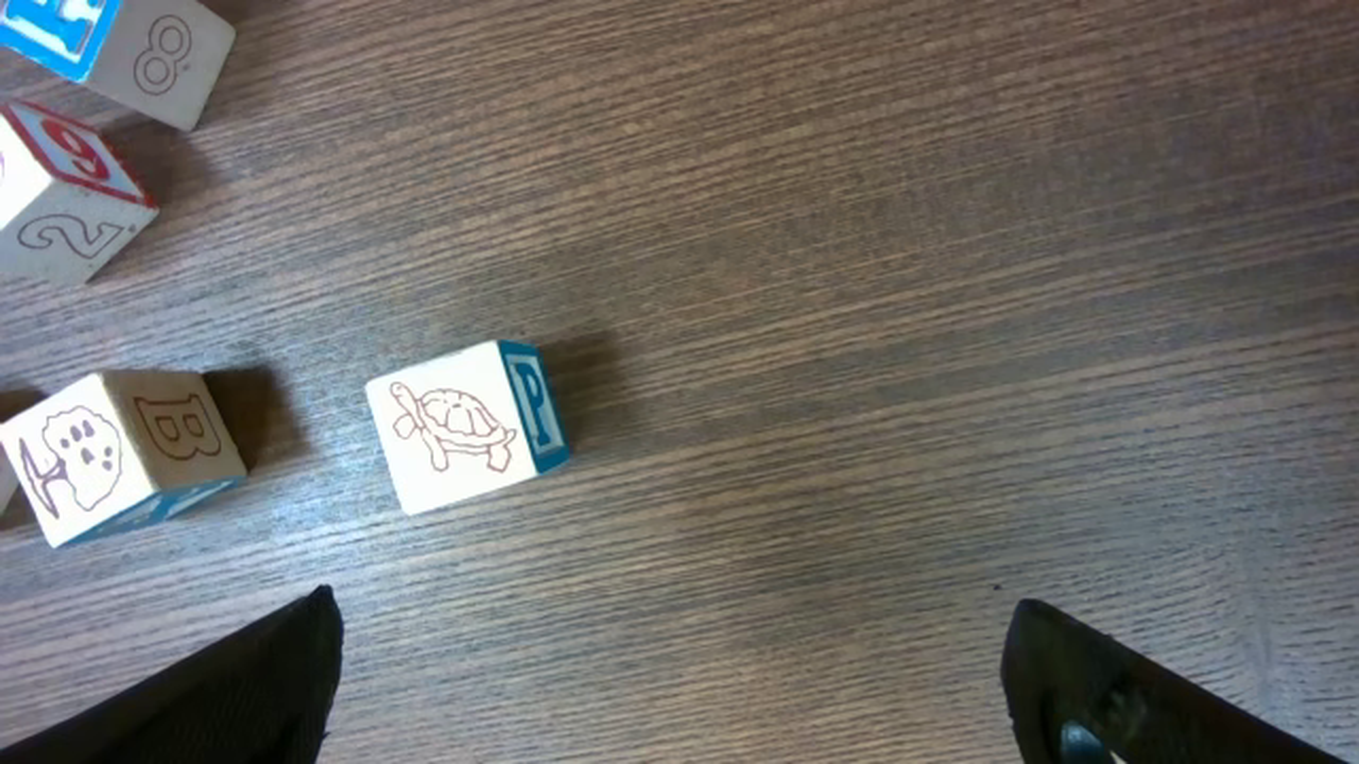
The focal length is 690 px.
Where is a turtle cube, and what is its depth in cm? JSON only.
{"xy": [463, 406], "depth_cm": 14.2}
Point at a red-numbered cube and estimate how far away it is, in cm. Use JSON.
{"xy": [77, 204], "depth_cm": 16.2}
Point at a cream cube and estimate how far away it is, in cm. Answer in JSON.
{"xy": [119, 448], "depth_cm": 15.0}
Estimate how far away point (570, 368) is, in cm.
17.1
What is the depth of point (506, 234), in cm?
17.2
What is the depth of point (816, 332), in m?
0.165
